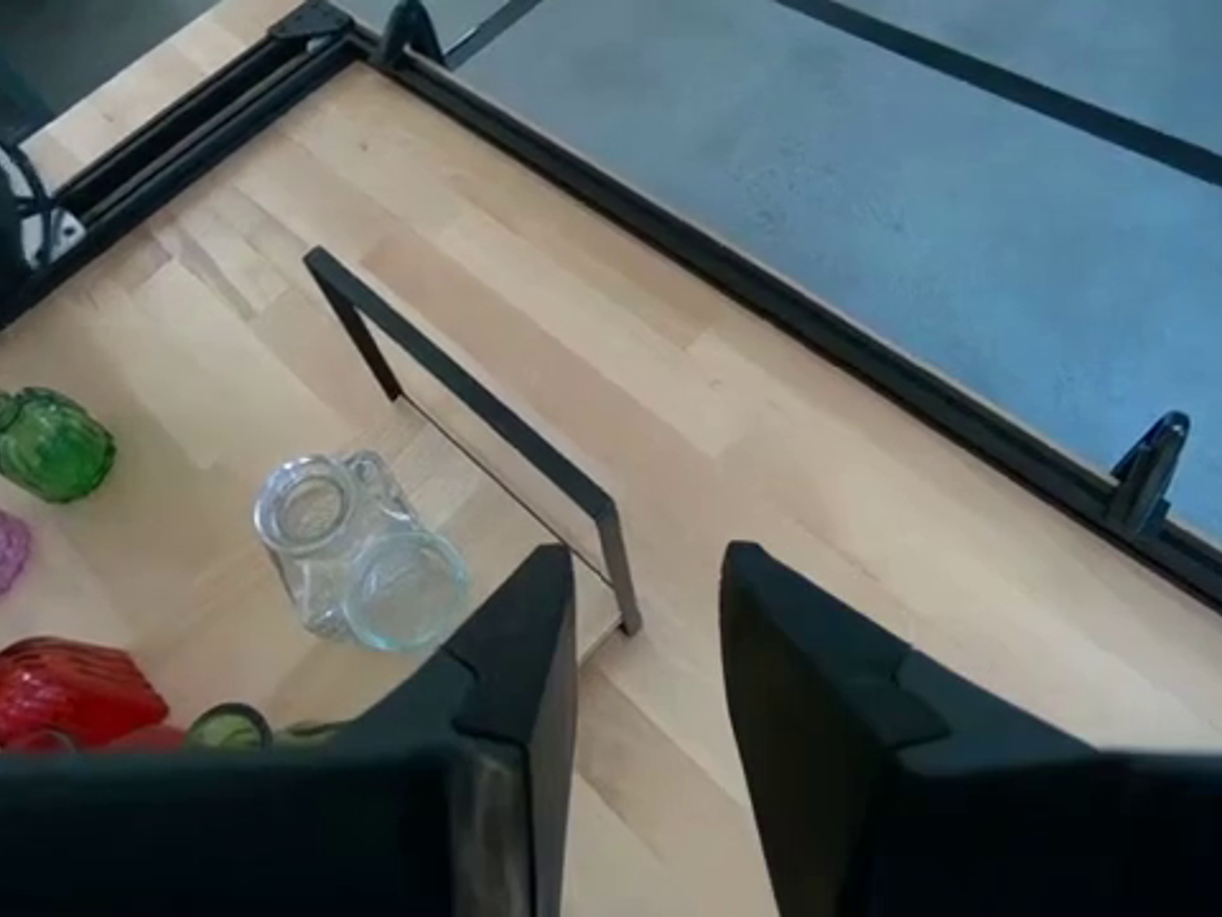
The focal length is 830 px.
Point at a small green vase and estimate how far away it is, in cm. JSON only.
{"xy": [47, 447], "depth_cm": 53.9}
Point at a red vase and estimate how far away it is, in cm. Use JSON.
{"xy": [59, 686], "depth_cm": 38.5}
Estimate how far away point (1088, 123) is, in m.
1.622
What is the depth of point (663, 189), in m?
1.703
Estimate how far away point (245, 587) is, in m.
0.472
